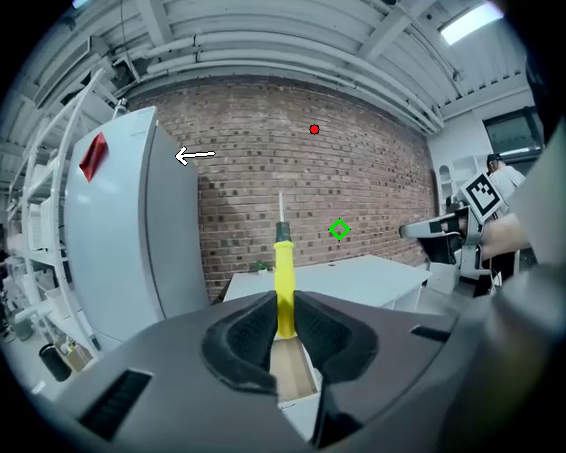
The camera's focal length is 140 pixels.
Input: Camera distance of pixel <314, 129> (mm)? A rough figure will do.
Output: Roughly 1021 millimetres from the viewpoint.
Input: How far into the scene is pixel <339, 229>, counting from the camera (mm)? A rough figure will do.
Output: Around 1094 millimetres.
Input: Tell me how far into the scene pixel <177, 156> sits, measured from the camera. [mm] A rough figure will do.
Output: About 491 millimetres.
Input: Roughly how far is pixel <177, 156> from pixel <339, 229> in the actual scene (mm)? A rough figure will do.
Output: Estimated: 1189 millimetres.
